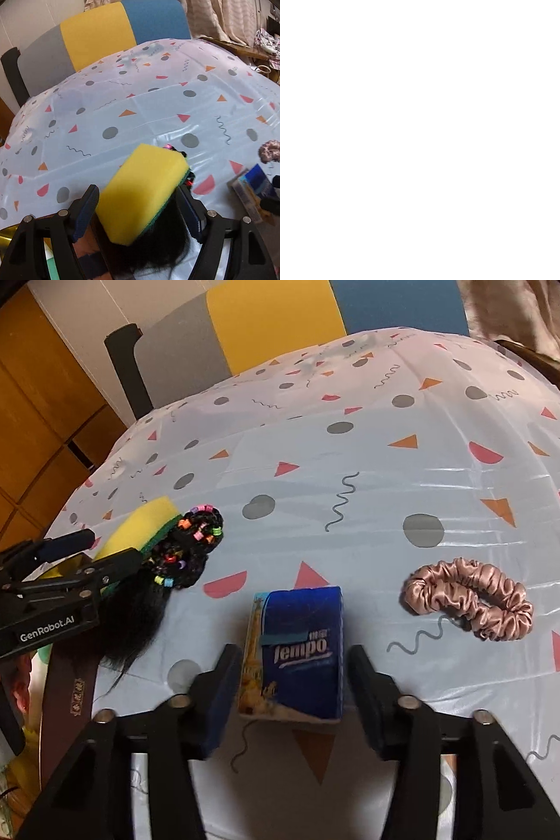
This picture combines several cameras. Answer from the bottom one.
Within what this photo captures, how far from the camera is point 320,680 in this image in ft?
0.343

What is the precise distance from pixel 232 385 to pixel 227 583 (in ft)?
1.973

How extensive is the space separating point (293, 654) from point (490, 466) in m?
0.229

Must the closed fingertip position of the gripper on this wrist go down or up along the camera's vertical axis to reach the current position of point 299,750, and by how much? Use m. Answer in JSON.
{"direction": "down", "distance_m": 0.057}

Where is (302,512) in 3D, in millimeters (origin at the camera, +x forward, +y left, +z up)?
(214, -18, 38)

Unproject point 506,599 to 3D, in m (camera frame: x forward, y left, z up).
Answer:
(0.107, -0.127, -0.019)

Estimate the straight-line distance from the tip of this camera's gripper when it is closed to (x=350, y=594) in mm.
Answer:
58

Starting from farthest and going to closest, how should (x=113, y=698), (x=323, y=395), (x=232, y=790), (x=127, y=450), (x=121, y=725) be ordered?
(x=127, y=450) → (x=323, y=395) → (x=113, y=698) → (x=232, y=790) → (x=121, y=725)

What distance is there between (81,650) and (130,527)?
13.3cm

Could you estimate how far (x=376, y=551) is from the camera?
17.2 cm

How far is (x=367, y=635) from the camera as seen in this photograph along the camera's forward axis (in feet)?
0.472

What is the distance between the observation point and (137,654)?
7.42 inches

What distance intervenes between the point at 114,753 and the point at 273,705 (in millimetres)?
73

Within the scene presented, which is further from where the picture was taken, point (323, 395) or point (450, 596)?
point (323, 395)

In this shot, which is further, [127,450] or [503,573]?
[127,450]

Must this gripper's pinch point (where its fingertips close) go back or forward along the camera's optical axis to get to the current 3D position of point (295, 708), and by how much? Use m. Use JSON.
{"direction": "back", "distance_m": 0.024}

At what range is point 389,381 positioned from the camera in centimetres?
29.7

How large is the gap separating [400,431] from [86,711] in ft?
1.354

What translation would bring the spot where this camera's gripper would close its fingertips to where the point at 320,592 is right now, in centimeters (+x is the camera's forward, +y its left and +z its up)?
(1.0, -1.4, 3.0)

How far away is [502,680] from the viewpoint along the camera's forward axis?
0.318 ft

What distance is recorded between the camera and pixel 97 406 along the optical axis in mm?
1013

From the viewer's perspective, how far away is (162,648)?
185mm

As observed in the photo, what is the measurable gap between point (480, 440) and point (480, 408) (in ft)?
0.169

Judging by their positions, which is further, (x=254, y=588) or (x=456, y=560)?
(x=254, y=588)

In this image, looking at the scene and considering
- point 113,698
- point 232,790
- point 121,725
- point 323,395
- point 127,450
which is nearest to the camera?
point 121,725

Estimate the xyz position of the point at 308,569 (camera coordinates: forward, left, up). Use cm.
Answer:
(18.3, -2.0, -0.7)

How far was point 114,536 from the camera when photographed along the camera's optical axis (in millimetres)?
174
